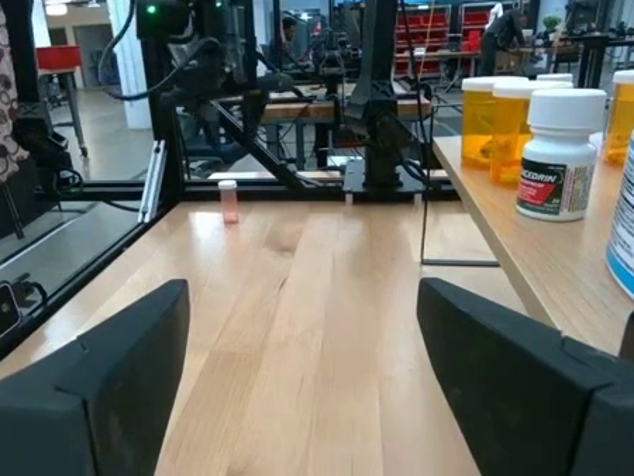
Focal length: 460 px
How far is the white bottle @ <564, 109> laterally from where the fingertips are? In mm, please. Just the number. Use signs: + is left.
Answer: -135
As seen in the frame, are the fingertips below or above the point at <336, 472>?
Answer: above
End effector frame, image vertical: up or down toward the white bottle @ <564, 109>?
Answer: up
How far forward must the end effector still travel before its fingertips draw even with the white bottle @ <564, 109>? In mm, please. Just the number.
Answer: 139
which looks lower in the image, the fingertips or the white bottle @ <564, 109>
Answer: the fingertips
